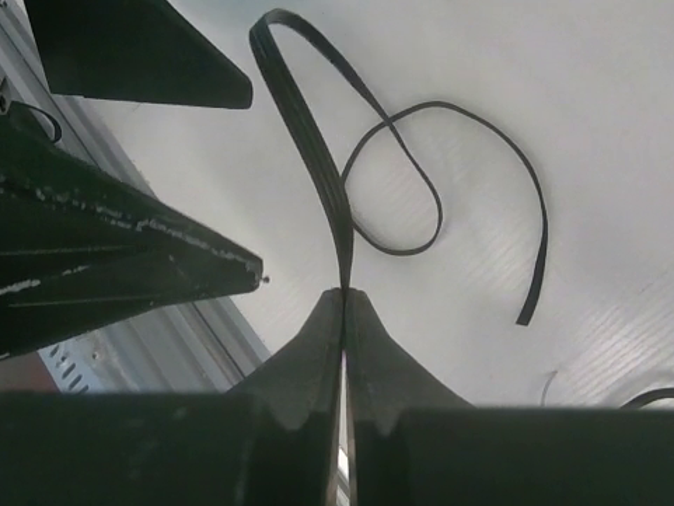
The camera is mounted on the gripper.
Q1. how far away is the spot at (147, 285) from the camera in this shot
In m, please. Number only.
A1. 0.148

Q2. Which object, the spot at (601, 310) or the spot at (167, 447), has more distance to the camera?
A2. spot at (601, 310)

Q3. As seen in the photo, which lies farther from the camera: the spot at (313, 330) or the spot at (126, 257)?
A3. spot at (126, 257)

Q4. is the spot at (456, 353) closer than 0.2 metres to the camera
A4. No.

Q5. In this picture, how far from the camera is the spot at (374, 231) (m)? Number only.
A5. 0.353

